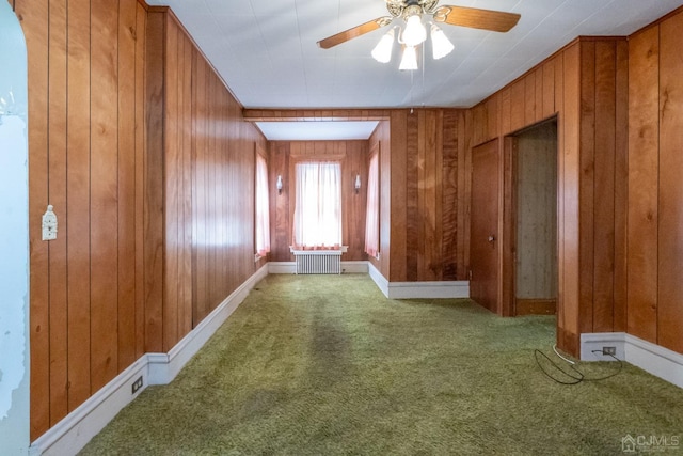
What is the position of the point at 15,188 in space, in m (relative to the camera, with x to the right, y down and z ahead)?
(-1.27, -0.15, 1.25)

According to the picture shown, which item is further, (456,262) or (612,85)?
(456,262)

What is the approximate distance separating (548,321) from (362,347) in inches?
86.7

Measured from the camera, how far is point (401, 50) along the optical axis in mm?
2760

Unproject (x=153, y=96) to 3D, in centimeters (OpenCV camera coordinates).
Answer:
(-129, -90, 219)

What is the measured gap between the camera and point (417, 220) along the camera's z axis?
438cm

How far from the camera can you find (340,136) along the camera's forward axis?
594 cm

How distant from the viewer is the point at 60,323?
4.78 ft

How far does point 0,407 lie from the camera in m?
1.20

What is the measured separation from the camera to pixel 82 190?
1.61 meters

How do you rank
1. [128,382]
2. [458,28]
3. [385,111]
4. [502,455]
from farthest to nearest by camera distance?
[385,111] → [458,28] → [128,382] → [502,455]

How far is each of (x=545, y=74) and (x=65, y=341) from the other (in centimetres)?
399

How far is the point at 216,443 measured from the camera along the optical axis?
5.24ft

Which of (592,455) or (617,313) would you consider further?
(617,313)

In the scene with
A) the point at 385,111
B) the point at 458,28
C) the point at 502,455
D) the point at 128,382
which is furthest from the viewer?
the point at 385,111

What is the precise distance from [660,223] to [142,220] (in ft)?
12.0

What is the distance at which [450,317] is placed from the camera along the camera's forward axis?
3.62 m

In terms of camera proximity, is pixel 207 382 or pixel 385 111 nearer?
pixel 207 382

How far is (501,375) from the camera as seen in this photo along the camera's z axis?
7.57 feet

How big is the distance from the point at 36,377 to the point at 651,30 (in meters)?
4.27

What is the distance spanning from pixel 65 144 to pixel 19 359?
941mm

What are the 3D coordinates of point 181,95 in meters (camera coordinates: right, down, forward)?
(-1.22, -1.01, 2.43)

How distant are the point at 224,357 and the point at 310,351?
692 mm
